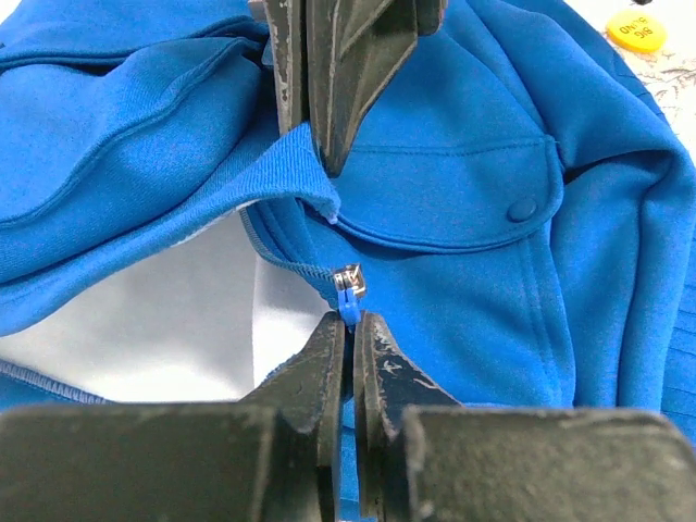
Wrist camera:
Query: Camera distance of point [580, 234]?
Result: 9.7 inches.
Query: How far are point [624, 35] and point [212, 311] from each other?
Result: 15.6 inches.
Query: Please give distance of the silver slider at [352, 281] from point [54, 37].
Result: 7.4 inches.
